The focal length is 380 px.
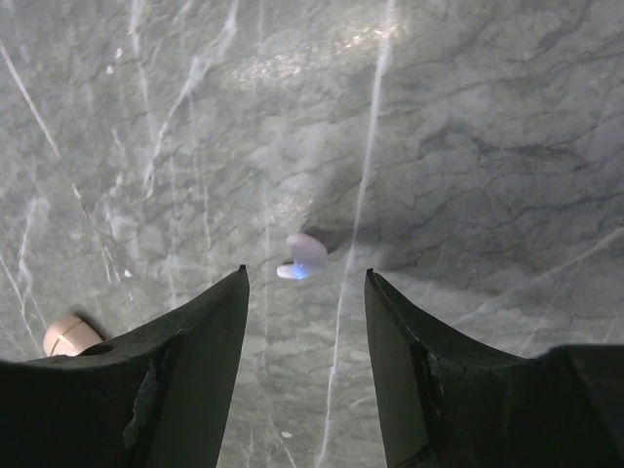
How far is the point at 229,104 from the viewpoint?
155 millimetres

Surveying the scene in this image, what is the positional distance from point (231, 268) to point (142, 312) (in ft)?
0.313

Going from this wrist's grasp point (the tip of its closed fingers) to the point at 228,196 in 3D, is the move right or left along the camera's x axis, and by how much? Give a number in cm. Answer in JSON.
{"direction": "left", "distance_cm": 3.6}

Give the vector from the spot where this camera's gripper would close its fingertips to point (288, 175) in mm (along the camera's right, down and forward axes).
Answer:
(-7, -41, 9)

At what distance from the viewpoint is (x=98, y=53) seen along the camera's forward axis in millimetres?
171

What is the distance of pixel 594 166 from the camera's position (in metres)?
0.113

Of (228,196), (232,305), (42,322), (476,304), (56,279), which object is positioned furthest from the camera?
(42,322)

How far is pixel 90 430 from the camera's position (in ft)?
0.176

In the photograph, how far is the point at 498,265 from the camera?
13.8cm

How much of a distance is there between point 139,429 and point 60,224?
0.752 ft

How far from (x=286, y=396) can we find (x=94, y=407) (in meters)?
0.187

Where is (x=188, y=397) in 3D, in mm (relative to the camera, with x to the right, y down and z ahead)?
(-28, 36, 83)

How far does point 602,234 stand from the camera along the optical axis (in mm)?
120

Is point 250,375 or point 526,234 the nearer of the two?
point 526,234

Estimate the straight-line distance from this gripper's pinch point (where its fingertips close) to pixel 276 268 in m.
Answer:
0.037

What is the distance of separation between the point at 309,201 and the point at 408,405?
0.323 ft

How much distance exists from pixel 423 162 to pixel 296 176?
51 mm

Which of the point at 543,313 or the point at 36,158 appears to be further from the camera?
the point at 36,158

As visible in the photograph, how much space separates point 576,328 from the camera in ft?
0.446

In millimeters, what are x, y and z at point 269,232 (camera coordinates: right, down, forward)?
(-23, 0, 175)

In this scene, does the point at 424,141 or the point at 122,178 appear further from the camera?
the point at 122,178

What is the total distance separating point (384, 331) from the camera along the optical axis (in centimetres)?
10.3

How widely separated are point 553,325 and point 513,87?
8.6 centimetres

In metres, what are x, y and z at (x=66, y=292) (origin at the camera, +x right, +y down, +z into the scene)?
(-0.187, 0.045, 0.282)

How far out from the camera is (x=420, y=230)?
14.4 cm

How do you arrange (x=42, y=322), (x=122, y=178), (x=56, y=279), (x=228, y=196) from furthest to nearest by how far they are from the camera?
(x=42, y=322) → (x=56, y=279) → (x=122, y=178) → (x=228, y=196)

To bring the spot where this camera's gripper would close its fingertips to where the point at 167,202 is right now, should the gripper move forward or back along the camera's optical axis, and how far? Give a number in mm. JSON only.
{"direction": "forward", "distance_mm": 45}
